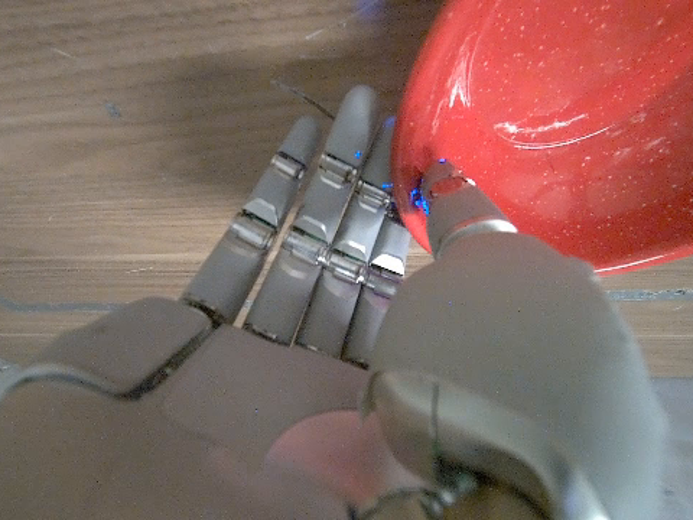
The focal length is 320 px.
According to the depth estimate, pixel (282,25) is 0.13 m from the camera.
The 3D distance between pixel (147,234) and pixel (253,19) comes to 0.17 m.
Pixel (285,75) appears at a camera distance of 0.14 m.
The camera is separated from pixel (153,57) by 0.14 m.
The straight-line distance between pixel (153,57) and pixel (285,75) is 0.06 m.
